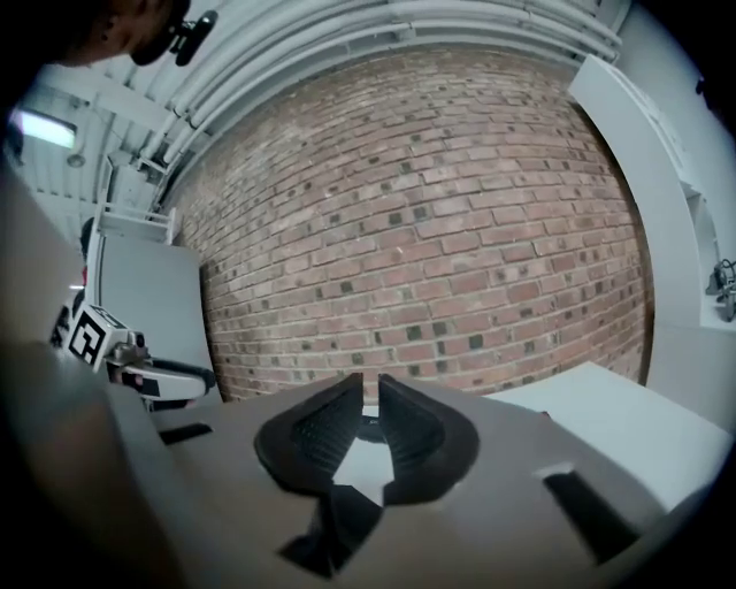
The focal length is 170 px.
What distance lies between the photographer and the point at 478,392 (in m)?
0.443

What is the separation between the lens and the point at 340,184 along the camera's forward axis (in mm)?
559

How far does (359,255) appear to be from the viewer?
54.3cm

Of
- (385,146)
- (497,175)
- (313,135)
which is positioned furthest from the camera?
(313,135)

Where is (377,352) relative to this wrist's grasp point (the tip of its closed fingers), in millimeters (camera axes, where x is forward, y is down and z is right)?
(419, 148, 26)

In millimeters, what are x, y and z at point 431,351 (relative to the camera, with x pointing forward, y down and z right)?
(485, 187, 180)

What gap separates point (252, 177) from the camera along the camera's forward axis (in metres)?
0.677

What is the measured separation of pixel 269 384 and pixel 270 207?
2.511 feet

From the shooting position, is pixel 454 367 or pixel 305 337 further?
pixel 305 337

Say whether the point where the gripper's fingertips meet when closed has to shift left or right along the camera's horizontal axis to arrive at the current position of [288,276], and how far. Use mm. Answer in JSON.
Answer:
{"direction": "left", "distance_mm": 305}

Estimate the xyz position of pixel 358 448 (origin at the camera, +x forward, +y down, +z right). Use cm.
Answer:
(33.4, 38.9, -3.3)

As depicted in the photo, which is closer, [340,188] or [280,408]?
[280,408]

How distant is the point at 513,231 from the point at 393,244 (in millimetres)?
377

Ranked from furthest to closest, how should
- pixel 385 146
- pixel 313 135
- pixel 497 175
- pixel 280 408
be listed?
pixel 313 135 → pixel 385 146 → pixel 497 175 → pixel 280 408

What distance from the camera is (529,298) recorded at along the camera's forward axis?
16.31 inches

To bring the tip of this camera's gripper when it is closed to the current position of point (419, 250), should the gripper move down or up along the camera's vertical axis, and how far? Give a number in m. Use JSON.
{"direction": "up", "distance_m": 0.168}

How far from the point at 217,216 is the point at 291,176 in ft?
1.802

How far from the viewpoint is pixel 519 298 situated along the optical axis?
42.3cm

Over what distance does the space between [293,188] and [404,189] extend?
0.441m

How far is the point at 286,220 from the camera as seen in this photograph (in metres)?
0.613

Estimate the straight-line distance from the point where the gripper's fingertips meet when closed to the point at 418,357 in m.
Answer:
0.443

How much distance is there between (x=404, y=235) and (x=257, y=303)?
0.637 m

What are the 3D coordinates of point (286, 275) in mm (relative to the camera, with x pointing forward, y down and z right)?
(609, -50, -318)

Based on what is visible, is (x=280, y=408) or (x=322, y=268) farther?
(x=322, y=268)

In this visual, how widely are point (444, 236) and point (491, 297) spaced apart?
0.746 feet

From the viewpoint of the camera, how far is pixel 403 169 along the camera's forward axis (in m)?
0.507

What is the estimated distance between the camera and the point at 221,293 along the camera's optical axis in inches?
28.17
